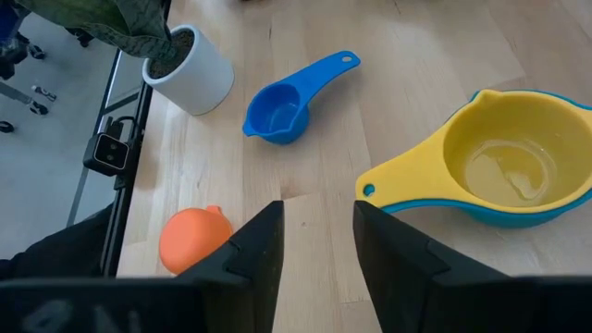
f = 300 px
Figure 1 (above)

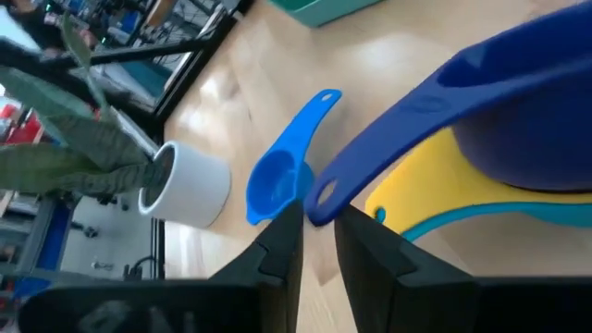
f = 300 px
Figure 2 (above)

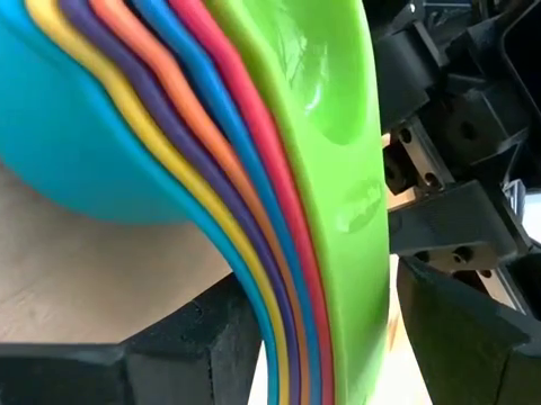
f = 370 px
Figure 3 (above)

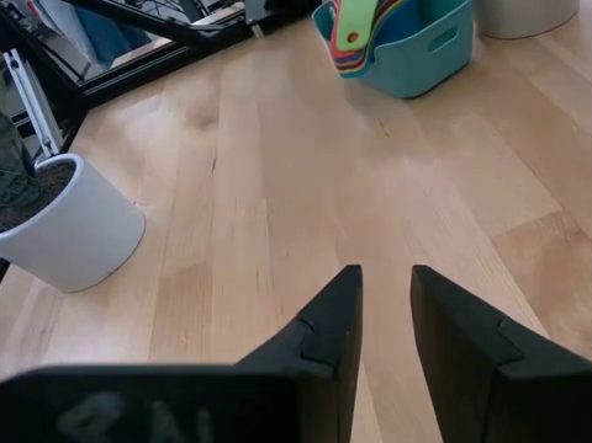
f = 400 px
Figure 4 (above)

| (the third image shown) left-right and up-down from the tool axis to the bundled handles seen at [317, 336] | 5 mm to the left; 3 mm down |
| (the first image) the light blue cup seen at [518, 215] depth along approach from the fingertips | 51 mm |
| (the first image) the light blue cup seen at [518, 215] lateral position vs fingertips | 114 mm to the right |
